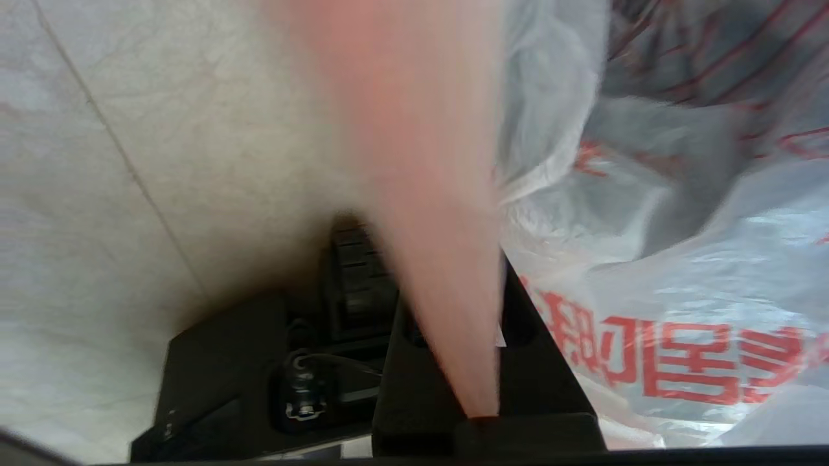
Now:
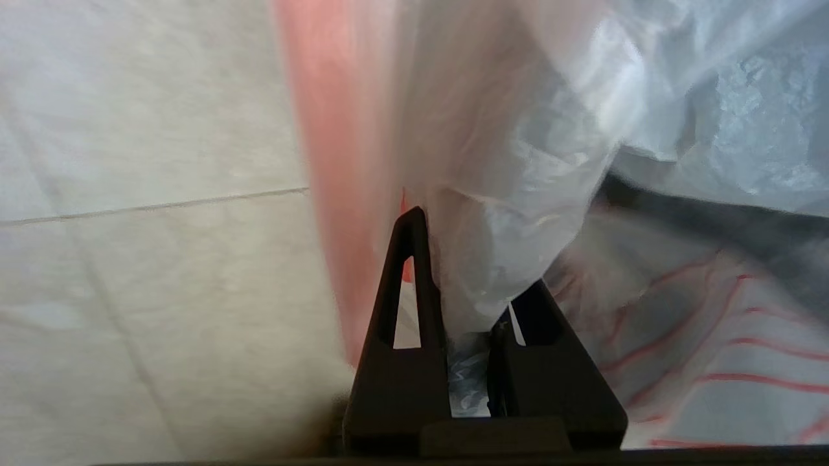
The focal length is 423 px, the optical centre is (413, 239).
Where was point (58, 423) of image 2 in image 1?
[53, 221]
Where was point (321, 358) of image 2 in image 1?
[321, 170]
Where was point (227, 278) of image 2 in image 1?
[216, 63]
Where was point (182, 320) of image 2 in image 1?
[169, 111]
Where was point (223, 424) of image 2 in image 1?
[223, 234]
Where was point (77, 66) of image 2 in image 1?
out of view
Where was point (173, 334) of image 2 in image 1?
[161, 129]
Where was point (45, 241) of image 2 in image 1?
out of view
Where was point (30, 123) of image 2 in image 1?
out of view
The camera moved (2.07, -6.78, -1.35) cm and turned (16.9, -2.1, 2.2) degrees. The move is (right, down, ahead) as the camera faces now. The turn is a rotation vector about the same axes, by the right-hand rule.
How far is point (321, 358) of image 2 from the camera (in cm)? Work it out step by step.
In image 1: (321, 170)
Lens distortion: small
With the camera's turn undone = (321, 170) rotated by (-16.9, 2.1, -2.2) degrees = (337, 299)
Shift in y = 299 − 358 = -59 px
Pixels from centre = 299 − 239 = 60 px
Depth = (focal length × move down − pixels from centre × move ahead) / shift = (423 × (-6.78) − 60 × (-1.35)) / (-59) = (-2867.94 − (-81)) / (-59) = -2786.94 / (-59) = 47.2 cm
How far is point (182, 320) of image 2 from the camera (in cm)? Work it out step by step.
In image 1: (169, 111)
Lens distortion: small
With the camera's turn undone = (169, 111) rotated by (-16.9, 2.1, -2.2) degrees = (196, 249)
Shift in y = 249 − 320 = -71 px
Pixels from centre = 249 − 239 = 10 px
Depth = (focal length × move down − pixels from centre × move ahead) / shift = (423 × (-6.78) − 10 × (-1.35)) / (-71) = (-2867.94 − (-13.5)) / (-71) = -2854.44 / (-71) = 40.2 cm
